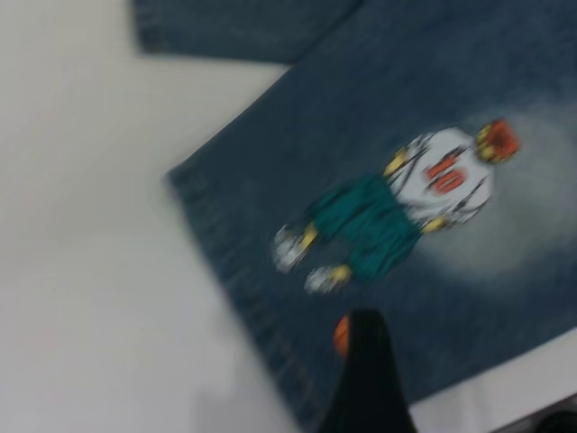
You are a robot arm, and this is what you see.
depth check: the ball @ (x=341, y=336) beyond the spot at pixel (x=216, y=62)? Answer: no
From where this photo was taken, how far away is the spot at pixel (x=84, y=330)? Give it in centimetres. No need to be exact. Don't use digits. Answer: thirty-five centimetres
Give the depth of the spot at pixel (x=168, y=103) relative to the camera. Give it in centimetres. No need to be exact. Don't use digits. Answer: thirty-eight centimetres
What distance is the spot at pixel (x=383, y=68) from the camera at? Give it in centimetres. No need to be exact. Don't use digits. Answer: thirty-five centimetres
The spot at pixel (x=263, y=373) is how far from the camera? Give it in centimetres. No need to be exact. Don't use digits. Answer: thirty-three centimetres
Is the spot at pixel (x=124, y=336) more than 10 centimetres from where the picture was taken? Answer: yes
How far away from the viewer does the spot at pixel (x=230, y=135) sit? Give it in centimetres. No need to be exact. Don't use digits. Answer: thirty-five centimetres
